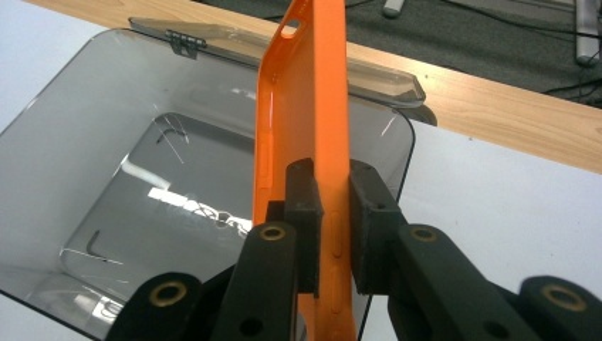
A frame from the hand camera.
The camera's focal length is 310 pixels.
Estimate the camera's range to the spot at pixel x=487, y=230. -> 10.0 inches.
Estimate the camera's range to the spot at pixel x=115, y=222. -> 10.1 inches.
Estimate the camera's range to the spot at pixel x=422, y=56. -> 48.2 inches.
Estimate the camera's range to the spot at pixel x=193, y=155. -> 11.2 inches.
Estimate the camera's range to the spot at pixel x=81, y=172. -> 11.0 inches.
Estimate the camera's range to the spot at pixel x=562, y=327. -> 1.9 inches.
